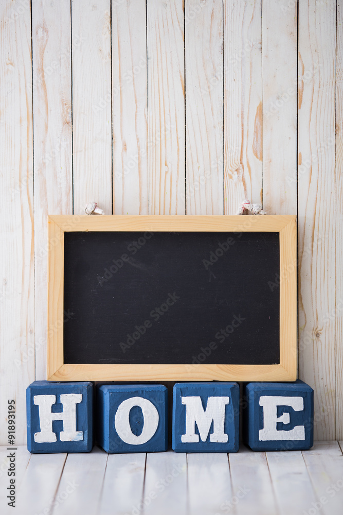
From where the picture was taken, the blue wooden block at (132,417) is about 64cm away.
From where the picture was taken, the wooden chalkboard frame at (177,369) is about 65cm away.
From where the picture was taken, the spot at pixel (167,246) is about 66cm away.
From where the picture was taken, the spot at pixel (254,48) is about 68cm away.
